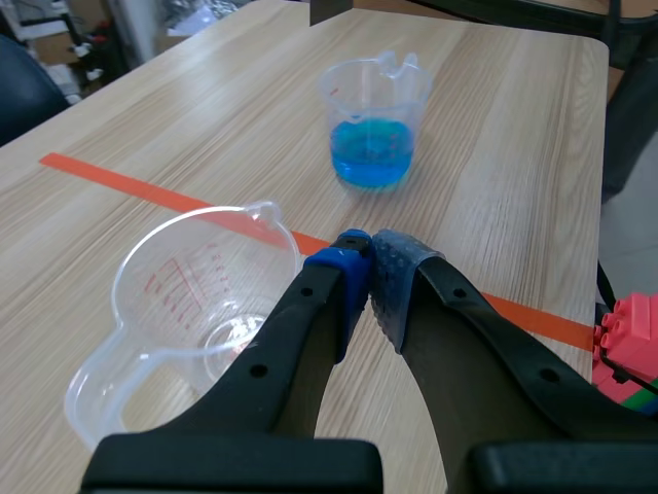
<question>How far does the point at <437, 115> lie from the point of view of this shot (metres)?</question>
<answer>0.469</answer>
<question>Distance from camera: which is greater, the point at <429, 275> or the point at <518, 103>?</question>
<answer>point at <518, 103></answer>
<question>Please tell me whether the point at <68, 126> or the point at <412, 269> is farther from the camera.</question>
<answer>point at <68, 126></answer>
